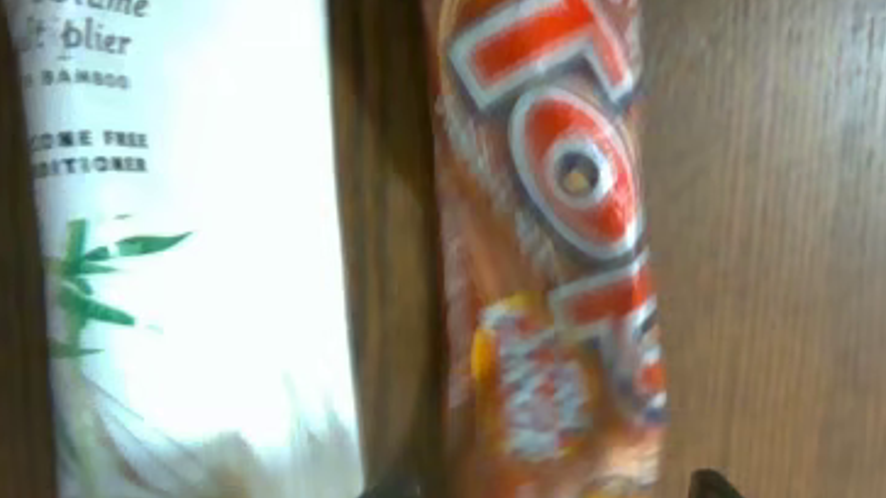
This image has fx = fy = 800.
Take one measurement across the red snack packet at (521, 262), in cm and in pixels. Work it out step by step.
True size ≈ 3.9 cm
Endpoints: (444, 266), (644, 256)
Size in pixels = √((644 - 444)² + (266 - 256)²) = 200 px
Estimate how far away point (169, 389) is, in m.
0.114
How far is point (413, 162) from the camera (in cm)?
16.5
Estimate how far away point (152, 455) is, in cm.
11.4
